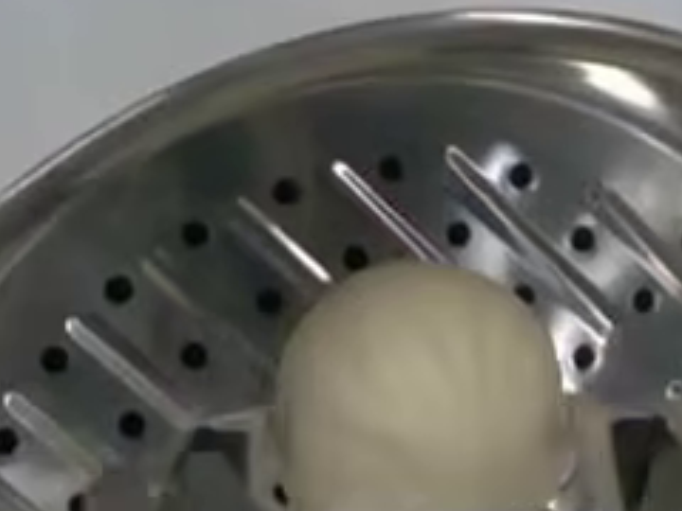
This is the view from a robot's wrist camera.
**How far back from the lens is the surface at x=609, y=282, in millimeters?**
252 millimeters, roughly.

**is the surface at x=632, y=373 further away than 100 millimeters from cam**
yes

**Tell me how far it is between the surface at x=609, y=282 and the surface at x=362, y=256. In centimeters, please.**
6.9 centimeters or so.

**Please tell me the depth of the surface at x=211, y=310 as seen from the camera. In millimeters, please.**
236 millimeters, roughly.

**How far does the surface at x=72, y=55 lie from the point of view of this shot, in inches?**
It's 14.5 inches away.

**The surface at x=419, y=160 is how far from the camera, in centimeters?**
About 24.0 centimeters from the camera.

